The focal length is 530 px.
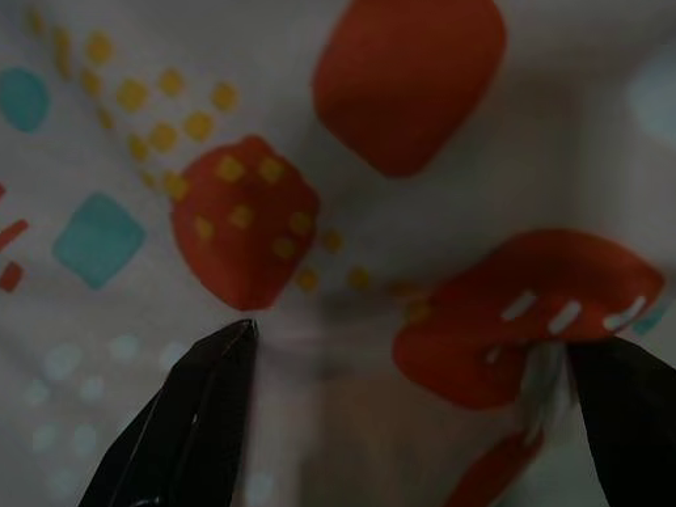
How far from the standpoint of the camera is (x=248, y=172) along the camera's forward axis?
93mm

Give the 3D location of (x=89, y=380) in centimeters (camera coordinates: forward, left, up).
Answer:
(11.9, 5.4, -2.8)

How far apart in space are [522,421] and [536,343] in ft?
0.06

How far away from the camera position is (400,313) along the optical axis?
0.10 meters

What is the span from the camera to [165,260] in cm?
11.2

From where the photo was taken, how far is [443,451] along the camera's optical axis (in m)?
0.10

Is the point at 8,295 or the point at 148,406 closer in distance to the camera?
the point at 148,406

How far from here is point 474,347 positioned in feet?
0.31

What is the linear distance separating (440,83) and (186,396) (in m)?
0.06

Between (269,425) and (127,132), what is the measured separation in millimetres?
63

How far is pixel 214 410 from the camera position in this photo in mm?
85

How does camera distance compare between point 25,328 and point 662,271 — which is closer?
point 662,271

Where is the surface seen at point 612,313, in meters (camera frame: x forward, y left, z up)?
(0.083, -0.044, -0.010)

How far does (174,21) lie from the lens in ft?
0.30

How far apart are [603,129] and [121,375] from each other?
10.6cm

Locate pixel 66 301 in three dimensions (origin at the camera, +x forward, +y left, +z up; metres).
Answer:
(0.119, 0.059, -0.011)

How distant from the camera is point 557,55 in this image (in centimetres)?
7.5

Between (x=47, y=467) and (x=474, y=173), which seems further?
(x=47, y=467)

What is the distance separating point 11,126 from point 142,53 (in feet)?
0.13

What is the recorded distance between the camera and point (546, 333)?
8.7cm

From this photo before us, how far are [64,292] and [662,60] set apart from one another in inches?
4.74
